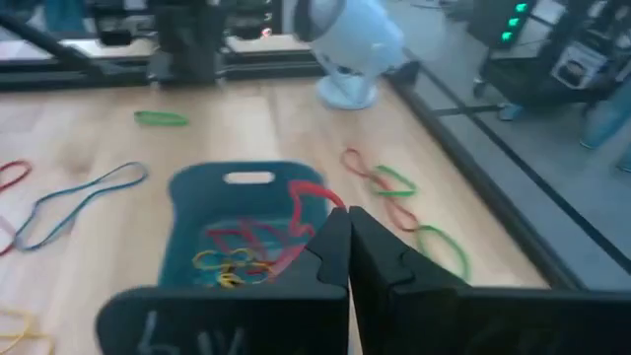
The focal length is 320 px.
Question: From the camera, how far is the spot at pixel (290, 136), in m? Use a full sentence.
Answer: The distance between the lens and the spot at pixel (290, 136) is 0.477m.

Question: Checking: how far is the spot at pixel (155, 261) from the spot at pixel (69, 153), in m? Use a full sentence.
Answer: The vector from the spot at pixel (155, 261) to the spot at pixel (69, 153) has a length of 0.222m.

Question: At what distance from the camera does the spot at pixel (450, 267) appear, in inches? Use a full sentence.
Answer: Along the camera's viewing axis, the spot at pixel (450, 267) is 13.4in out.

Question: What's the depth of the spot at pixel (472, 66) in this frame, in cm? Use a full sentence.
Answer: The z-distance from the camera to the spot at pixel (472, 66) is 267.0cm.

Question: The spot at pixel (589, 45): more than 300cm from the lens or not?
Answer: no

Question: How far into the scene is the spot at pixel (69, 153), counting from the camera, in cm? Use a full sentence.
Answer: Looking through the camera, the spot at pixel (69, 153) is about 41.5cm away.

